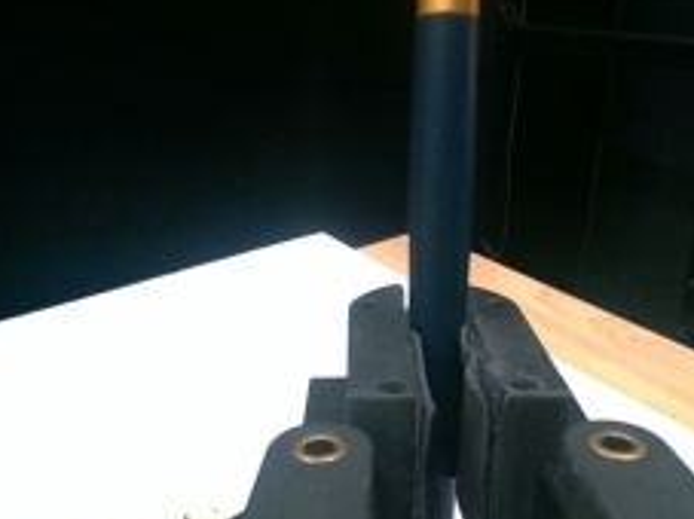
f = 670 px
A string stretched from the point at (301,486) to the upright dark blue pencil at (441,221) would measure 42 mm.
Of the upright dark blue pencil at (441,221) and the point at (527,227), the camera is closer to the upright dark blue pencil at (441,221).
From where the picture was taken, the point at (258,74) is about 917 mm away.
